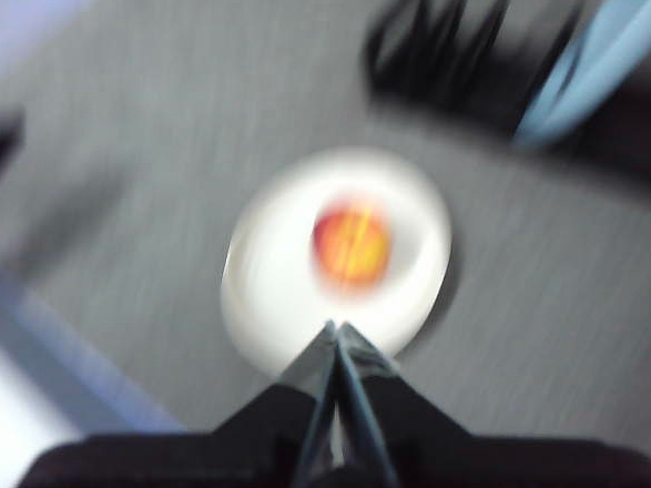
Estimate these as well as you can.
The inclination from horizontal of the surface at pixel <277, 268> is 2°.
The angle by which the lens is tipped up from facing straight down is 36°.
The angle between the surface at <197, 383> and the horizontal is 0°.
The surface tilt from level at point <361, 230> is 8°.
